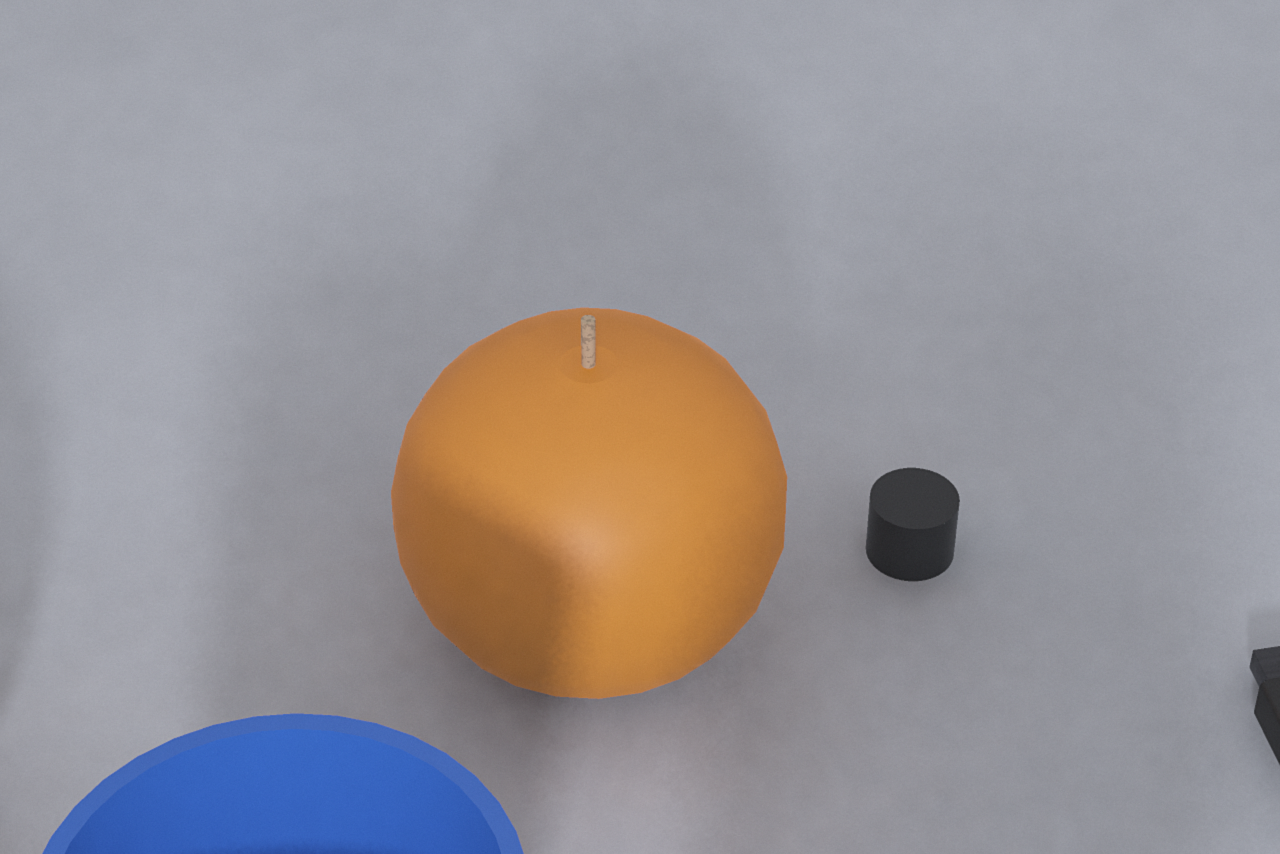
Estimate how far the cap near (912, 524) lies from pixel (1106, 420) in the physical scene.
6.6 cm

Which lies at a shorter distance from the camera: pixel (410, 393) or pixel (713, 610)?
pixel (713, 610)

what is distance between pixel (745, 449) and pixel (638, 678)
4.5 cm

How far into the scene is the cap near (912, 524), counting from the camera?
54.4 cm

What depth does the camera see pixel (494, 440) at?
49.1 cm

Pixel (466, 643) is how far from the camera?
50.6 cm

